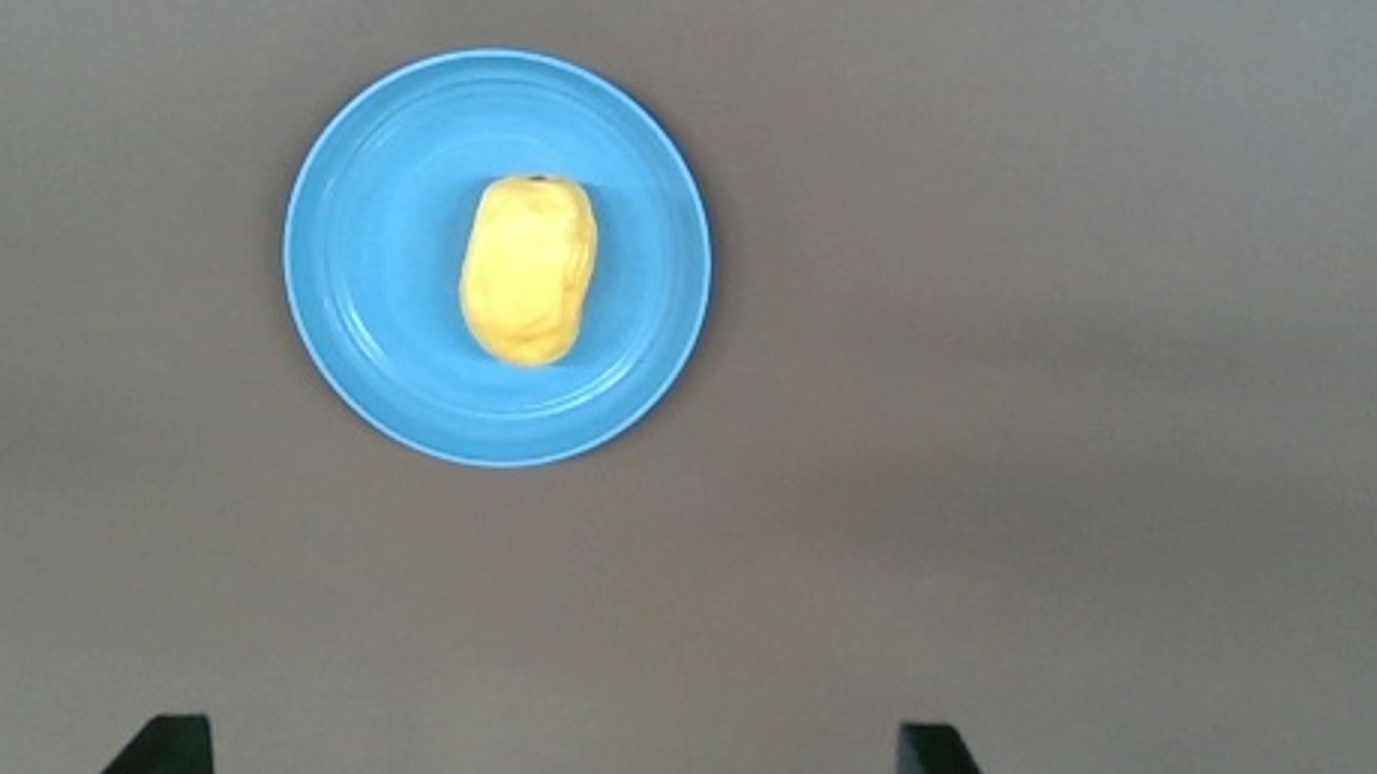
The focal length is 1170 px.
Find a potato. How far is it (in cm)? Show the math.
Position in the image: (532, 238)
Endpoints: (509, 360), (546, 178)
Apparent span = √((546 - 509)² + (360 - 178)²) = 186 px
Physical span ≈ 8.5 cm
Depth = focal length × physical span / apparent span = 1170 × 8.5 / 186 = 53.5 cm
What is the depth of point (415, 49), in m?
0.540
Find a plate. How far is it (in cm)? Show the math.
Position in the image: (391, 178)
Endpoints: (286, 259), (709, 259)
Apparent span = 709 - 286 = 423 px
Physical span ≈ 19.9 cm
Depth = focal length × physical span / apparent span = 1170 × 19.9 / 423 = 55.0 cm
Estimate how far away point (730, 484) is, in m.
0.595
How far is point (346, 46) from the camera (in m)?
0.540
